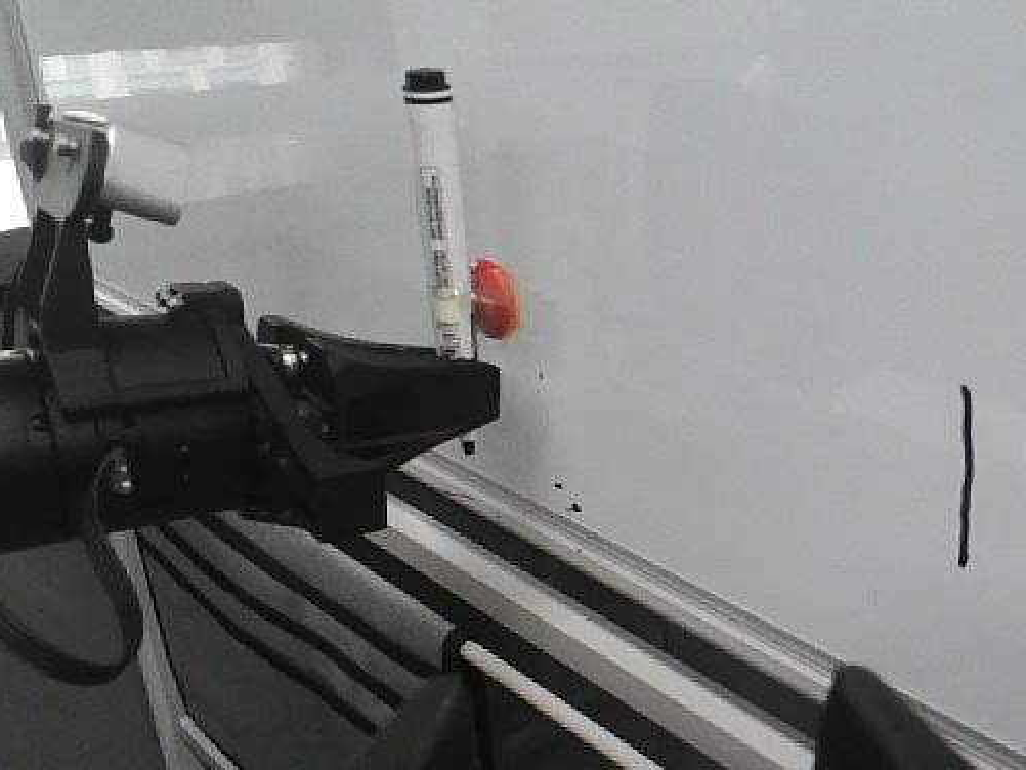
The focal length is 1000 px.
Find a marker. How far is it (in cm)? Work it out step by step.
Position in the image: (429, 97)
Opposite edges: (425, 67), (454, 356)
Size in pixels = sqrt((454 - 425)^2 + (356 - 67)^2) = 290 px
True size ≈ 9.4 cm
Depth = focal length * true size / size in pixels = 1000 * 9.4 / 290 = 32.4 cm
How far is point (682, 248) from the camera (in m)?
0.330
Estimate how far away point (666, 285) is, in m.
0.340
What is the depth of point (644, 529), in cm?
38.9
